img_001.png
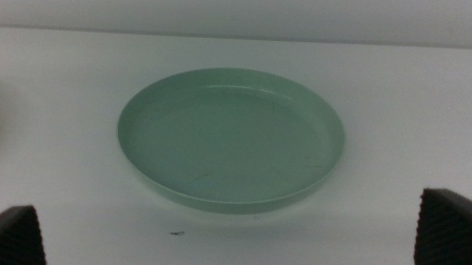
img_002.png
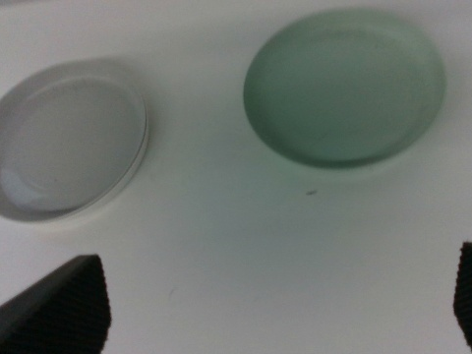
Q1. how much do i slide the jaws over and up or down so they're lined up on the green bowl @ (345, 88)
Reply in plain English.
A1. Roughly 7.0 cm to the right and 0.6 cm up.

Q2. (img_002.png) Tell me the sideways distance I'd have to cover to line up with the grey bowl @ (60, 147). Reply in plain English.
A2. My estimate is 21.9 cm to the left.

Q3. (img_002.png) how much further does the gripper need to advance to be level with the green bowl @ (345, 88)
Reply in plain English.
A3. 33.8 cm along the approach axis.

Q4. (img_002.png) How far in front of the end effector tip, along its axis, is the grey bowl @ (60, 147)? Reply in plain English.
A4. Approximately 34.0 cm.

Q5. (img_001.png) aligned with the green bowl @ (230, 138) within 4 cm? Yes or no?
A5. no

